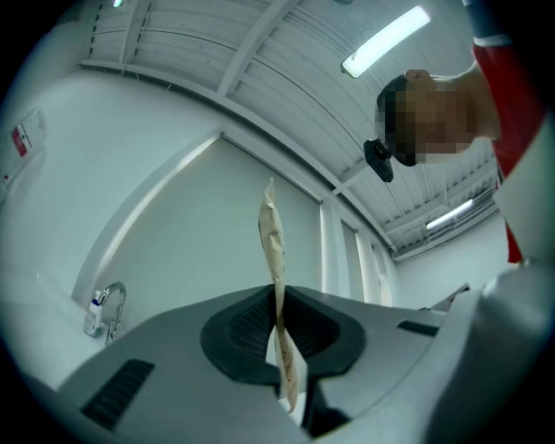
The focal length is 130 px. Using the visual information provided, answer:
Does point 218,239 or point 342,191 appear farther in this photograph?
point 342,191

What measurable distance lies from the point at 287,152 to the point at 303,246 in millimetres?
1172

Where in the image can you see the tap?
(120,300)

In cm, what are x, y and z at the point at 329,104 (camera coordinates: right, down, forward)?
(56.2, -128.7, 109.7)

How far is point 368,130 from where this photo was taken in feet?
3.954

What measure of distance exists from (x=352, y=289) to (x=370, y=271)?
1.708 feet

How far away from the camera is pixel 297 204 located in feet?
4.804

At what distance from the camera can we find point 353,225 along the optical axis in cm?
208.2

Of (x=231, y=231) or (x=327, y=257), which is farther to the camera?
(x=327, y=257)

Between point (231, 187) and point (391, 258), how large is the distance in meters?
4.030

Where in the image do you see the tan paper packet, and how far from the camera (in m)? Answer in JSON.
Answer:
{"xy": [272, 243], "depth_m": 0.098}

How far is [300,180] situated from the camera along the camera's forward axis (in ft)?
5.234

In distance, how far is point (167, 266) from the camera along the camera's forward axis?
0.544 meters

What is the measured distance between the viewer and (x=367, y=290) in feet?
5.104

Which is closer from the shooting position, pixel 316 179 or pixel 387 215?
pixel 316 179

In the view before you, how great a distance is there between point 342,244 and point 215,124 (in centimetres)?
180.0

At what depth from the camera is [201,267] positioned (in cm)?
65.1

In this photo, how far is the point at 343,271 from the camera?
3.805 ft

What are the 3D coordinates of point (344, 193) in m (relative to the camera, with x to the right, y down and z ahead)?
(0.980, -0.406, 1.777)
